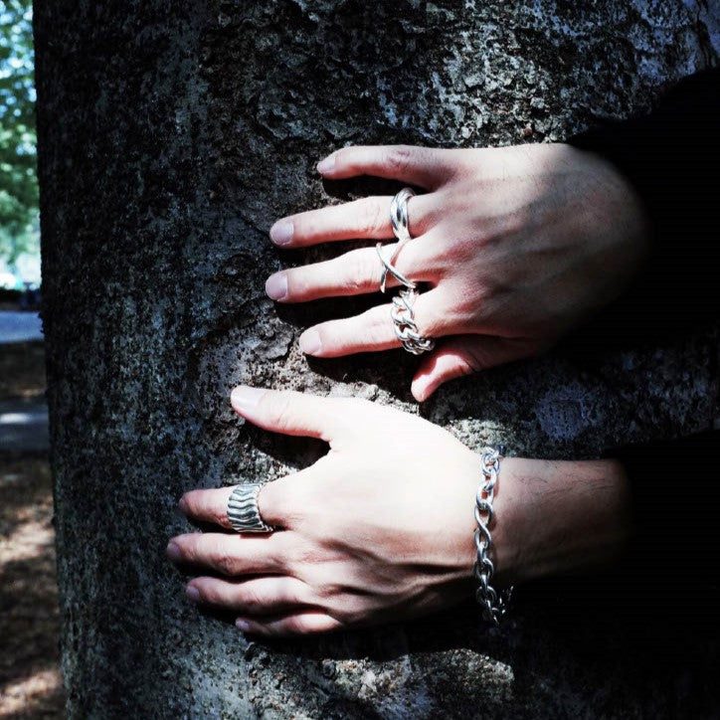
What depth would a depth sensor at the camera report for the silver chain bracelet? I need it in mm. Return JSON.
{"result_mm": 431}
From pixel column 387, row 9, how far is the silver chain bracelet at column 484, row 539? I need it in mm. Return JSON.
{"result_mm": 245}
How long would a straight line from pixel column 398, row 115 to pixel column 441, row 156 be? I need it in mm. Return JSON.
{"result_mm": 34}
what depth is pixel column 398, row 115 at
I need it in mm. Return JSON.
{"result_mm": 462}
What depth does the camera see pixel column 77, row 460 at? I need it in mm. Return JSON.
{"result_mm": 510}
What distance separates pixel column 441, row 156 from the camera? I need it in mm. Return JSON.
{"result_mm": 445}
